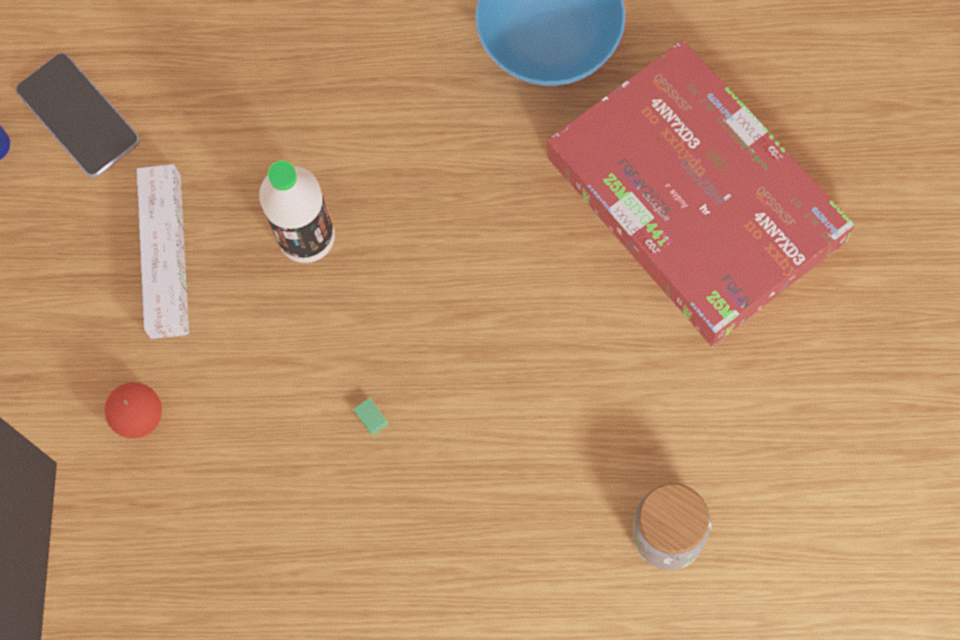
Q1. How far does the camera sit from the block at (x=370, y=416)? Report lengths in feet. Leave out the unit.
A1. 6.3

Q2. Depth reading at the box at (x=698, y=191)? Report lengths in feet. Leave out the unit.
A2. 6.3

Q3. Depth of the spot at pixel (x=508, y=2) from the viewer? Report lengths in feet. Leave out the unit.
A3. 6.7

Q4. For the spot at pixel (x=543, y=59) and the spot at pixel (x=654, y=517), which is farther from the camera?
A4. spot at pixel (x=543, y=59)

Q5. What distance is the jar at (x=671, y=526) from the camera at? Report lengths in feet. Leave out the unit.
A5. 5.8

